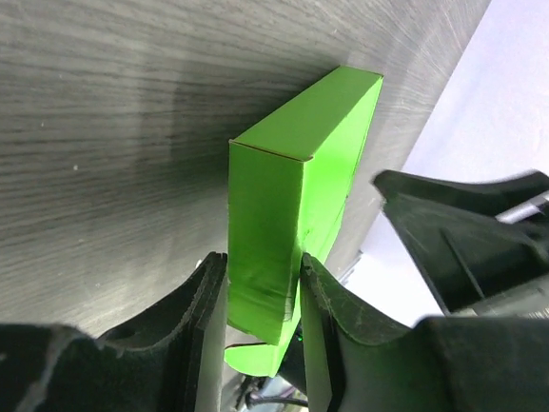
Q: From where the camera is, is the spot at pixel (278, 356) the more distant one compared to the spot at pixel (39, 23)? (yes/no)
A: Yes
Q: Camera distance of the spot at pixel (15, 251)? Give it in centimetres. Answer in a sentence.
A: The depth of the spot at pixel (15, 251) is 9.5 cm.
Q: Report the depth value at the spot at pixel (437, 300). Give it in centimetres. Answer in a sentence.
A: From the viewpoint of this photo, the spot at pixel (437, 300) is 23.8 cm away.
Q: distance camera the spot at pixel (299, 146)
Give it in centimetres. Answer in a sentence.
A: The spot at pixel (299, 146) has a depth from the camera of 11.0 cm.
Q: What's the camera's distance to the spot at pixel (59, 93)? Give it in centimetres. Answer in a sentence.
A: The depth at the spot at pixel (59, 93) is 8.5 cm.
